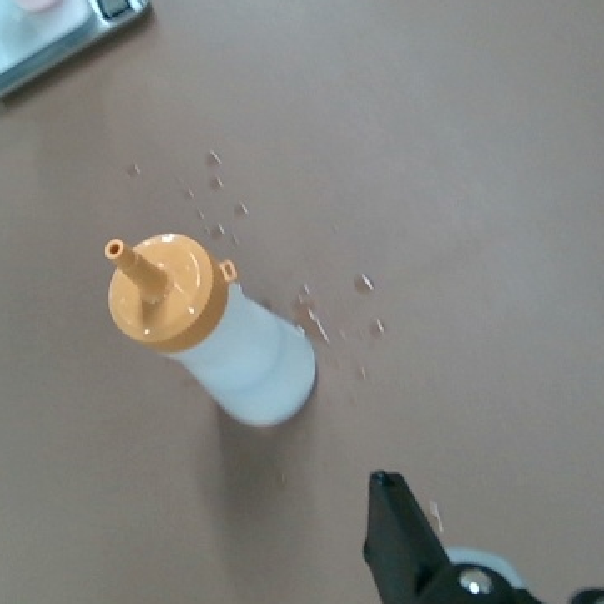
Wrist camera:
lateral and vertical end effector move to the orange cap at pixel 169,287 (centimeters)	left: 1, then up: 3
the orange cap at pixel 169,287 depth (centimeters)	29
